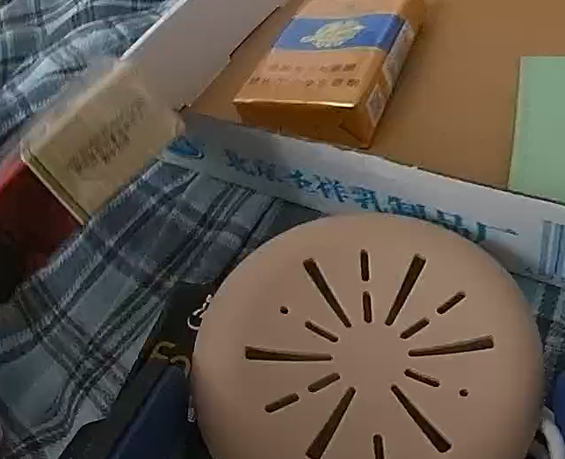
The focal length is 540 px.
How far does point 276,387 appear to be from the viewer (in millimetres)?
112

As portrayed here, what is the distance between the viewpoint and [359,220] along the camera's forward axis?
134 millimetres

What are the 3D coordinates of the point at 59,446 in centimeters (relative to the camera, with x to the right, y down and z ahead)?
(-7.6, 7.0, 15.7)

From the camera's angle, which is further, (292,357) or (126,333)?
(126,333)

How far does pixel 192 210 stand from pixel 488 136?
112 mm

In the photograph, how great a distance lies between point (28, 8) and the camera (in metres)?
0.34

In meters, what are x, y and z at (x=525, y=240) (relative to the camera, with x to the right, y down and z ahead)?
(0.062, 0.003, 0.129)

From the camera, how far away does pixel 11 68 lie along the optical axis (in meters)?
0.32

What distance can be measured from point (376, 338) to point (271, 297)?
0.086ft

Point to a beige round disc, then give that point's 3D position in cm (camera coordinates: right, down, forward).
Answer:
(369, 382), at (1.8, 3.3, 11.0)

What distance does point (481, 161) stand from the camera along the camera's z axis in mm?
173

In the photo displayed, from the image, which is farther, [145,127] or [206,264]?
[206,264]

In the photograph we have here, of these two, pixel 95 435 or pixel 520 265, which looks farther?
pixel 520 265

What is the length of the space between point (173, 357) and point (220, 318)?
1.00 inches

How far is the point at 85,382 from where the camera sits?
16.9 centimetres

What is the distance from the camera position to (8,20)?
0.33 meters

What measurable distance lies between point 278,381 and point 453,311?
4.2 cm

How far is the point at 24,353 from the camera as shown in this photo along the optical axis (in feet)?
0.61
